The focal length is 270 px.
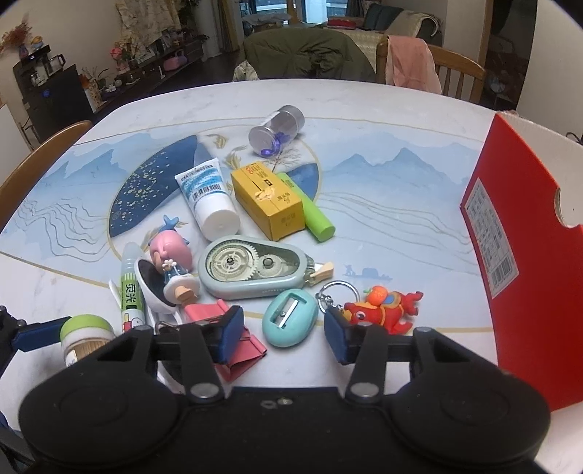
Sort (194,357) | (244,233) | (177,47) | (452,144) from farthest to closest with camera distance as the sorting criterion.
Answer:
(177,47) → (452,144) → (244,233) → (194,357)

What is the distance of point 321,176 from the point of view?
27.3 centimetres

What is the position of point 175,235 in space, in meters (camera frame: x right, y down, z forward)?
(-0.085, -0.011, 0.197)

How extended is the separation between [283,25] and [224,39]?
1.31 metres

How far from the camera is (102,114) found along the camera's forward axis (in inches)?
75.97

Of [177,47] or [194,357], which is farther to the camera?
[177,47]

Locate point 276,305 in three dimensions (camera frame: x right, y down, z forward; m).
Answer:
(-0.006, 0.035, 0.170)

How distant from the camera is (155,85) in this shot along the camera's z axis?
2.59 metres

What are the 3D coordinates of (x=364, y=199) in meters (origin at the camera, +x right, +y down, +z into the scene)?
(0.075, -0.048, 0.250)

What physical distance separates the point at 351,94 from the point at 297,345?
16.70 inches

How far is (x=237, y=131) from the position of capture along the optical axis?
0.35 meters

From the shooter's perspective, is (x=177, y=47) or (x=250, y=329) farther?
(x=177, y=47)

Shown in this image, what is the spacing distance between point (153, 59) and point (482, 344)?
12.749 ft

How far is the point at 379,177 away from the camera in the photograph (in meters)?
0.27

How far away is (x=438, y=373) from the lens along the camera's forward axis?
5.7 cm

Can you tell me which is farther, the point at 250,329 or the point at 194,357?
the point at 250,329

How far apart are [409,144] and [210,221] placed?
0.862ft

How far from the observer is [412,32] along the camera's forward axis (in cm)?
128.8

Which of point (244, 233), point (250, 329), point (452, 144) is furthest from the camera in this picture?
point (452, 144)

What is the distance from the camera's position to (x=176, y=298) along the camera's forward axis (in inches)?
6.89

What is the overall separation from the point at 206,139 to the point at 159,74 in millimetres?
3434

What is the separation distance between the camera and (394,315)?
0.17 m

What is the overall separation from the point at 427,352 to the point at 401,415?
1.31 inches
